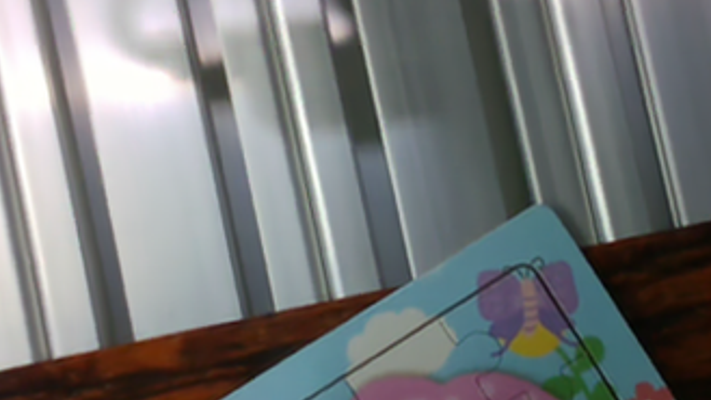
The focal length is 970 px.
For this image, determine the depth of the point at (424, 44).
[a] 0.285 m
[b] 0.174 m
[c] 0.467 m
[a] 0.285 m
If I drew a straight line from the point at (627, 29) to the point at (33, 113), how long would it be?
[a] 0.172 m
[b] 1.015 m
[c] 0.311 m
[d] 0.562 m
[a] 0.172 m
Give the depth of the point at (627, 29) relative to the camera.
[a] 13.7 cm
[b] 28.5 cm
[b] 28.5 cm
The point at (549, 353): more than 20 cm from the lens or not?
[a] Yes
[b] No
[a] Yes
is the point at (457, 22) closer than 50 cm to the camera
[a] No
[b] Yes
[b] Yes
